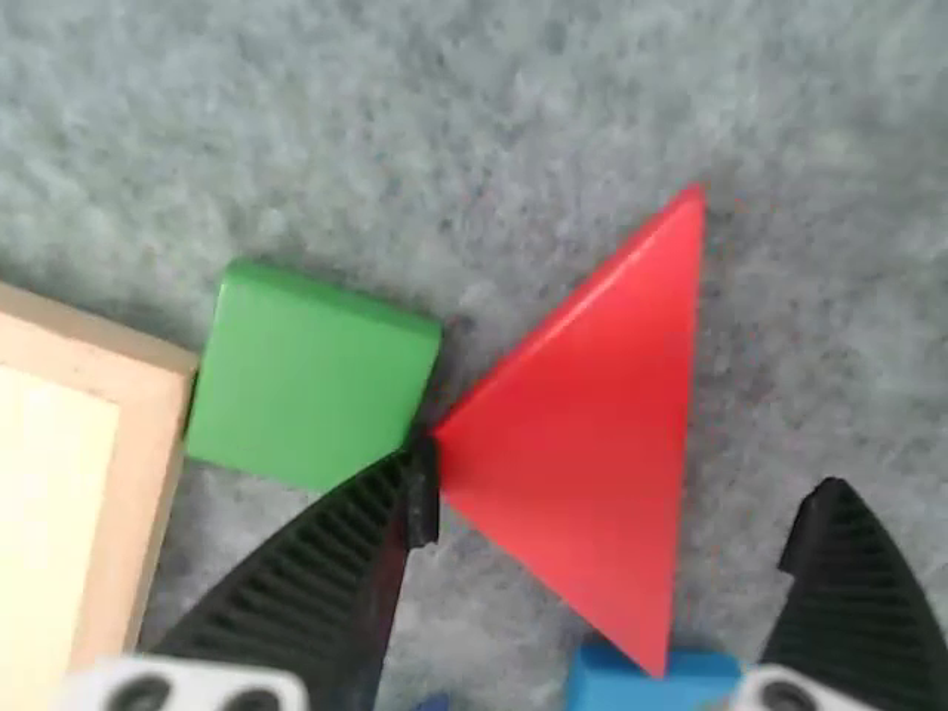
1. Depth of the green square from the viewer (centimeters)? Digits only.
11.1
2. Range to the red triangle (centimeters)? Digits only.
11.5
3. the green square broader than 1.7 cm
Yep.
